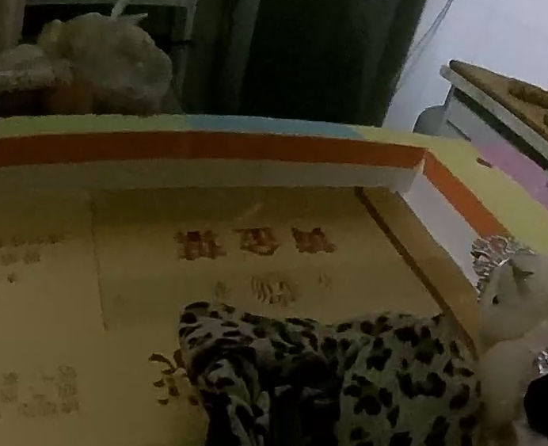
At which pixel can you see an orange-rimmed cardboard box, and how far away, in inches? Not visible? Then just say "not visible". <136, 155>, 9.0 inches
What is the depth value of the leopard-print cloth located at <390, 393>? Not visible? Then just say "not visible". 4.8 inches
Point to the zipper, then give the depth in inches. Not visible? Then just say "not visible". not visible
